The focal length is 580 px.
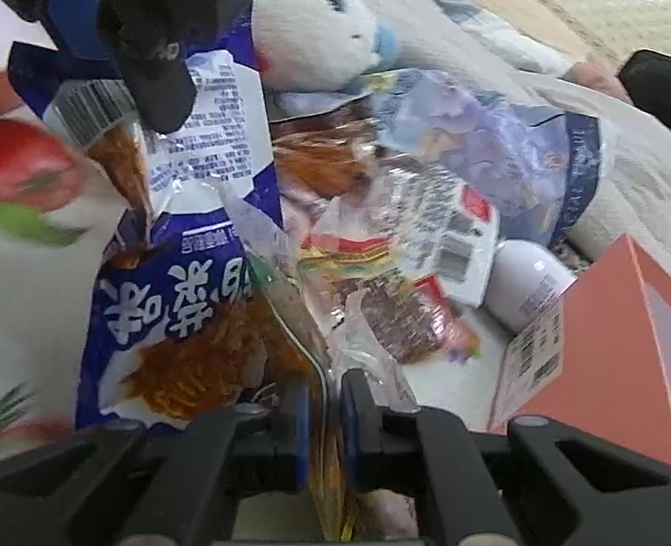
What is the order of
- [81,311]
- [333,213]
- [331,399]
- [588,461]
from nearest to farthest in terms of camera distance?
[588,461], [331,399], [81,311], [333,213]

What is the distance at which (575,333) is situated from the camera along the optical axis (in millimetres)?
313

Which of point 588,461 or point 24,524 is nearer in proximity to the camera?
point 24,524

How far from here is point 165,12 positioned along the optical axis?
102 mm

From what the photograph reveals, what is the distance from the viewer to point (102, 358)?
174 mm

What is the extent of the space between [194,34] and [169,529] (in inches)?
3.52

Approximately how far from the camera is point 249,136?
206 mm

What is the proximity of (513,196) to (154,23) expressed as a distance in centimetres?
36.4

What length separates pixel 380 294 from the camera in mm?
330

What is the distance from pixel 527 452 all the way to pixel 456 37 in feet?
2.165

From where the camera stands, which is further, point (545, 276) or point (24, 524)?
point (545, 276)

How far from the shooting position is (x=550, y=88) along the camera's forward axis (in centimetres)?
82.7

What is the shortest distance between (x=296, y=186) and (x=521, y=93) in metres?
0.414

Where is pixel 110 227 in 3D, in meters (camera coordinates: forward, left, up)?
(0.254, 0.104, 0.020)

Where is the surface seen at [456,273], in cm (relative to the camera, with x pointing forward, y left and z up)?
(37.5, -7.9, 0.0)

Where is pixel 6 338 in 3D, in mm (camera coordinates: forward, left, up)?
(185, 118, -25)

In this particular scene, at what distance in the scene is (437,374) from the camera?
32.9 cm

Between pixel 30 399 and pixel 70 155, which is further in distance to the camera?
pixel 70 155

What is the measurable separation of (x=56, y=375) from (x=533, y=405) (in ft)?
0.769

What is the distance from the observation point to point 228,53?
0.196 m

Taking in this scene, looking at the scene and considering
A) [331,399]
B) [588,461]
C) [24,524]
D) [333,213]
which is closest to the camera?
[24,524]

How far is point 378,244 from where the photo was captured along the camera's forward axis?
363mm

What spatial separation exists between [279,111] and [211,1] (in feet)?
1.043
